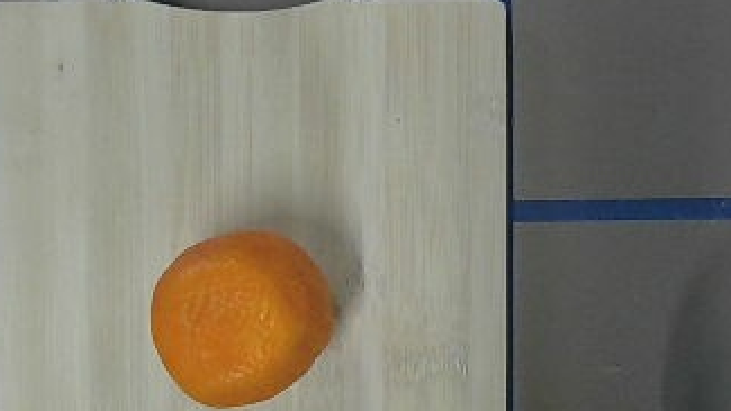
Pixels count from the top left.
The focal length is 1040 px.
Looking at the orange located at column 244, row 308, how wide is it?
The orange located at column 244, row 308: about 7.4 cm.
